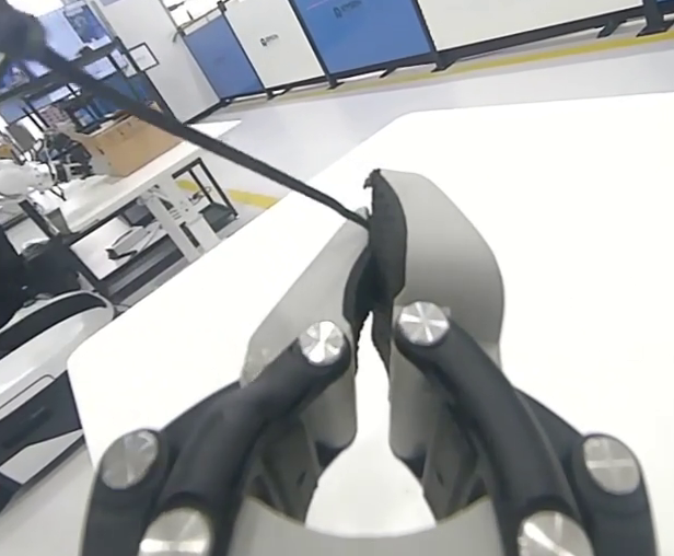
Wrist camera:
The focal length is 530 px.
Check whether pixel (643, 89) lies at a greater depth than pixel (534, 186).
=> yes
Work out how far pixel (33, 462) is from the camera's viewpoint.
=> roughly 1.81 meters
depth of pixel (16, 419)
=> roughly 1.71 meters
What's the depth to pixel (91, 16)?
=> roughly 4.21 meters
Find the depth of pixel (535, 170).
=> roughly 0.44 meters
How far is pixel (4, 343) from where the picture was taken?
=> roughly 1.86 meters
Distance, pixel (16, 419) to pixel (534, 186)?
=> roughly 1.81 meters
